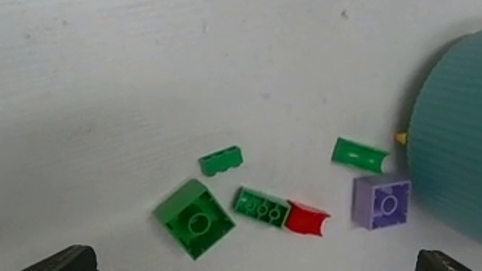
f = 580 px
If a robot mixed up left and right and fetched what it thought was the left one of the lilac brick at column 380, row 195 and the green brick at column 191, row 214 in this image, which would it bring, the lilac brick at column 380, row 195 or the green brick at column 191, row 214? The lilac brick
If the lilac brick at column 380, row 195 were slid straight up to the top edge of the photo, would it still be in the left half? No
